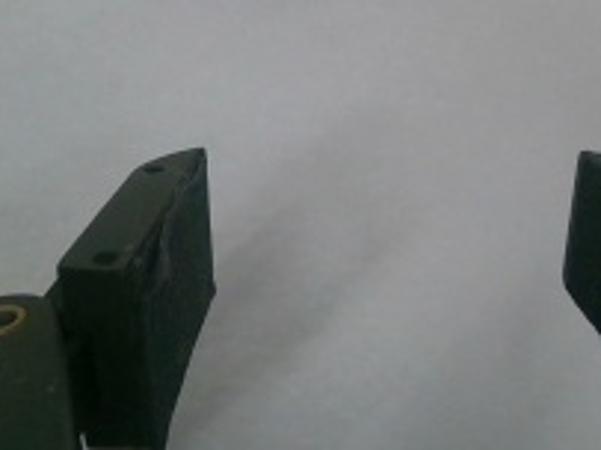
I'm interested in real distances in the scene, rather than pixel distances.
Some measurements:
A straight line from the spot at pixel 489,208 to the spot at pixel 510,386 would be 0.042m long.
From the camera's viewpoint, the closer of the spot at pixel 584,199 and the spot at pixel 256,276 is the spot at pixel 584,199.
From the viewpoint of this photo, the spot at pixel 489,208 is 0.155m away.
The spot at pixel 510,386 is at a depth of 0.142m.
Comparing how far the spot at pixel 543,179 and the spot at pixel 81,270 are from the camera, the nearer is the spot at pixel 81,270.
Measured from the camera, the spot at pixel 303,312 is 0.137m away.
